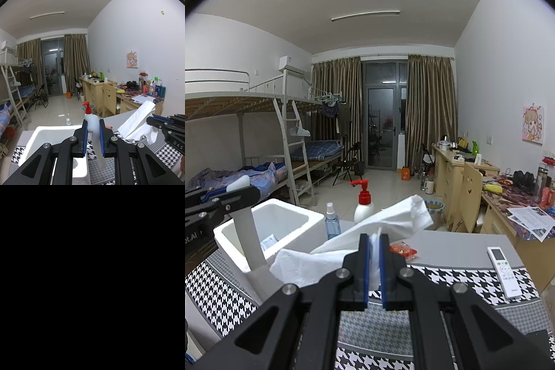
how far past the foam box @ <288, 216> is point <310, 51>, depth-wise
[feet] 9.5 ft
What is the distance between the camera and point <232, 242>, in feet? 0.8 ft
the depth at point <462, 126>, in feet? 9.5 ft
